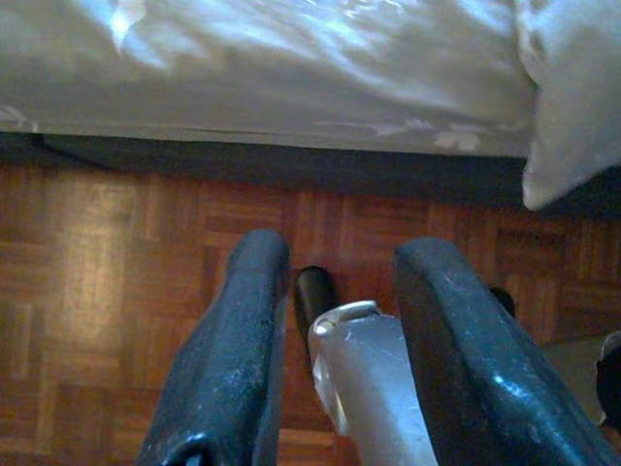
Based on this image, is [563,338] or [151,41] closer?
[151,41]

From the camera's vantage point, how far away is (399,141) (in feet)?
1.127

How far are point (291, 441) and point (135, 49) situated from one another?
63.1 cm

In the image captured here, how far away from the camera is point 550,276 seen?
0.683 m

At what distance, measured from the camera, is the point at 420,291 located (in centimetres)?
8.2

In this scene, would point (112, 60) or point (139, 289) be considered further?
point (139, 289)

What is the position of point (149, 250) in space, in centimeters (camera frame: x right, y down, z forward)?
(-27.9, 2.9, 65.9)

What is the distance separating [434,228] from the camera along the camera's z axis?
2.202 ft

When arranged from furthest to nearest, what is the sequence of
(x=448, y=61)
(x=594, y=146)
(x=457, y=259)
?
(x=448, y=61) > (x=594, y=146) > (x=457, y=259)

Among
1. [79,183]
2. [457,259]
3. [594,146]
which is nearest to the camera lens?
[457,259]

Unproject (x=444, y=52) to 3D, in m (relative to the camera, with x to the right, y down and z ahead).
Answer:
(0.080, -0.112, 0.241)

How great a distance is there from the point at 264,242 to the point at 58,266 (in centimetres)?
70.7

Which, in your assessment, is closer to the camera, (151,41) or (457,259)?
(457,259)

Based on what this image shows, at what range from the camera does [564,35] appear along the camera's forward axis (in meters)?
0.191

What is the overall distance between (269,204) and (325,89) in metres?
0.408

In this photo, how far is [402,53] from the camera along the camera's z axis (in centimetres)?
24.4

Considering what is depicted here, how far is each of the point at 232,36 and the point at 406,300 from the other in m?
0.219

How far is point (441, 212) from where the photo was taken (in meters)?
0.669

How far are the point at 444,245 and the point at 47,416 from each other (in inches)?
31.70

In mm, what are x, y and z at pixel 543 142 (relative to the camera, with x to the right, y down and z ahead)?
(129, -52, 222)

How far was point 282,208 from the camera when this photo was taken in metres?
0.662

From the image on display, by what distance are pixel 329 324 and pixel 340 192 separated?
1.135ft

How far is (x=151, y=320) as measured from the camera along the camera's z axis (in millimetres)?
662
